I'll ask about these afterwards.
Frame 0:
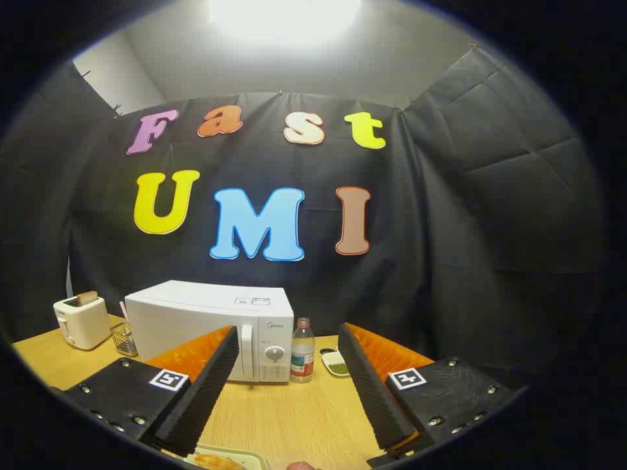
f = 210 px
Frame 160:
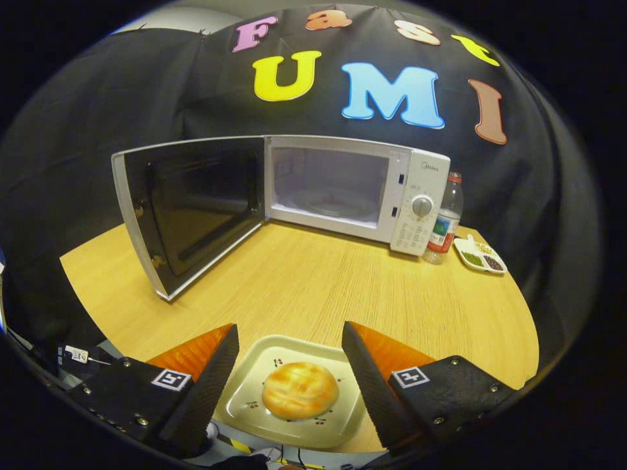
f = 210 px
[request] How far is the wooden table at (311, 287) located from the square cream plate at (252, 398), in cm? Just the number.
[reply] 22.1
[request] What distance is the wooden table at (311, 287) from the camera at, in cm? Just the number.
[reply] 34.1
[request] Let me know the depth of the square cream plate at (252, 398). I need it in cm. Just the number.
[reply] 14.8
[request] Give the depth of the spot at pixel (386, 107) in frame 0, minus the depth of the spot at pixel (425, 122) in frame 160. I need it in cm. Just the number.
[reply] 39.6
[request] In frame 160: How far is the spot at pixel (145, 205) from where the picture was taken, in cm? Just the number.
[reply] 18.9
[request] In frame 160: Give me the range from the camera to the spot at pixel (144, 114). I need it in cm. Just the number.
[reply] 58.1
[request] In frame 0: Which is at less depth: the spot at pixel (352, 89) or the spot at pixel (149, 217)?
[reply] spot at pixel (149, 217)
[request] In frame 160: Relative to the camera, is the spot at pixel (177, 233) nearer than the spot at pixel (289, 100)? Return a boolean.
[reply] True
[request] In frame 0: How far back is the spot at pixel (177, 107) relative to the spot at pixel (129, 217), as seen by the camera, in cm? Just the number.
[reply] 11.9
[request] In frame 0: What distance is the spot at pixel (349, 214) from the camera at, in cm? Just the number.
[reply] 80.9
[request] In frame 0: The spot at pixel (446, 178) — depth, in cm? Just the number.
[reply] 71.9
